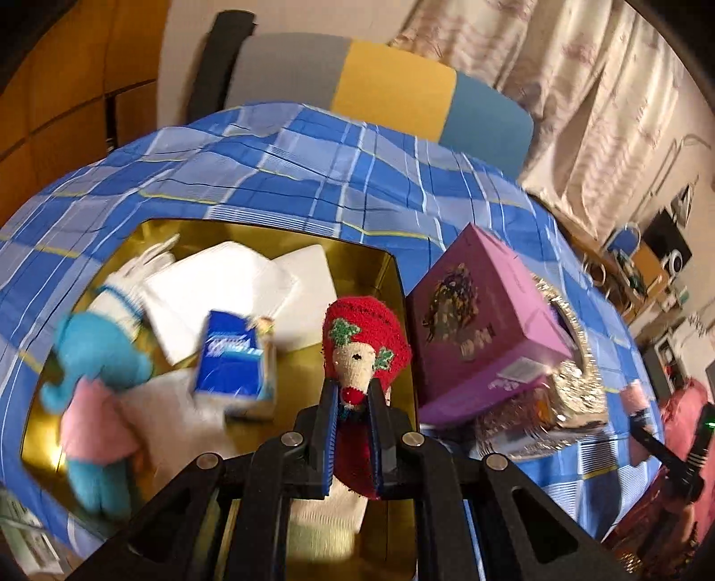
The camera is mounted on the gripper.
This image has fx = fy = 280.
Given the gold bin seen at column 393, row 286 and pixel column 348, row 409, return the one farther from the camera. -> The gold bin seen at column 393, row 286 is deeper.
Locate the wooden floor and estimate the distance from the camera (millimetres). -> I'd need a view that shows the wooden floor, and this one doesn't.
What is the distance between the camera and pixel column 523, row 195? -> 636 millimetres from the camera.
